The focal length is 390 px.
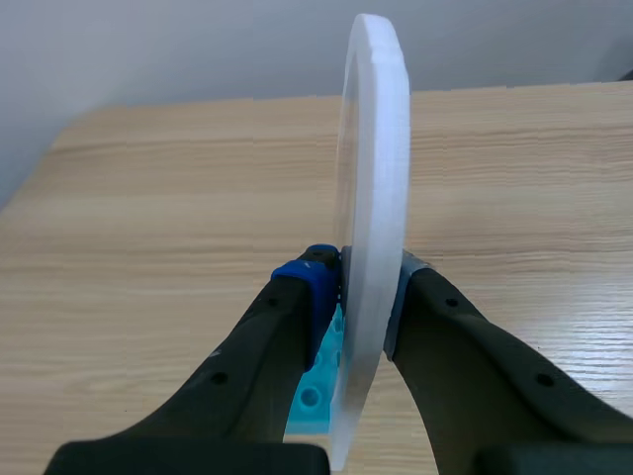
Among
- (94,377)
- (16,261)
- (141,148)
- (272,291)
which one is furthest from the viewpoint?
(141,148)

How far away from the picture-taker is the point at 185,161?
0.359 metres

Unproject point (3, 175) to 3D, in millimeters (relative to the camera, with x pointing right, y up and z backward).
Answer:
(-337, 74, -409)

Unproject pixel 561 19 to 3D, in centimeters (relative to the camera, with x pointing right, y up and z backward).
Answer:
(44.5, 41.7, -70.9)

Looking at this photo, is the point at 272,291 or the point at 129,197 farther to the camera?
the point at 129,197

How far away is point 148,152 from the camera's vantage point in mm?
373

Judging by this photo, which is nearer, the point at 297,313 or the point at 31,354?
the point at 297,313

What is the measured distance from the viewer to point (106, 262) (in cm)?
29.3

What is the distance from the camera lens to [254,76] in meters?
0.495

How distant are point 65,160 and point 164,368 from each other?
0.262m

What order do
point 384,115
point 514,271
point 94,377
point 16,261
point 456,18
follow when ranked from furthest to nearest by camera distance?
1. point 456,18
2. point 16,261
3. point 514,271
4. point 94,377
5. point 384,115

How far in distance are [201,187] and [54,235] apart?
0.124 m

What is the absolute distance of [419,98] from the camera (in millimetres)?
392

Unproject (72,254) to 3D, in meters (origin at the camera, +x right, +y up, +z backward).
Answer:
(-0.193, -0.007, -0.301)

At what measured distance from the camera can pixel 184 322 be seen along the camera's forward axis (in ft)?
0.840

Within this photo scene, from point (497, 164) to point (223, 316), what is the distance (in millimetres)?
251

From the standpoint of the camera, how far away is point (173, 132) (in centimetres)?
39.0

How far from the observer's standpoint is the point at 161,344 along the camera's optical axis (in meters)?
0.247

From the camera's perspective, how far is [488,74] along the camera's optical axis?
30.08 inches

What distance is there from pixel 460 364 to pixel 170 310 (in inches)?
8.43

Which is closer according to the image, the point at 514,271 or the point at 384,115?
the point at 384,115

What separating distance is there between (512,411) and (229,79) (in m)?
0.491

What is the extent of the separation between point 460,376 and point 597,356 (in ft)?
0.575
